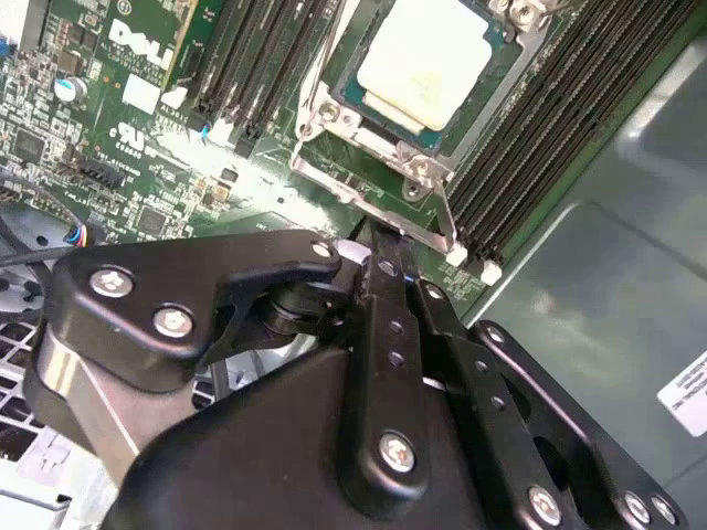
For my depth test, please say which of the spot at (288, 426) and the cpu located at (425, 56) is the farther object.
The cpu located at (425, 56).

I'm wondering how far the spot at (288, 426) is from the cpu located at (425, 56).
0.155m.

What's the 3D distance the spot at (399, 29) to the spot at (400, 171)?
0.059m.

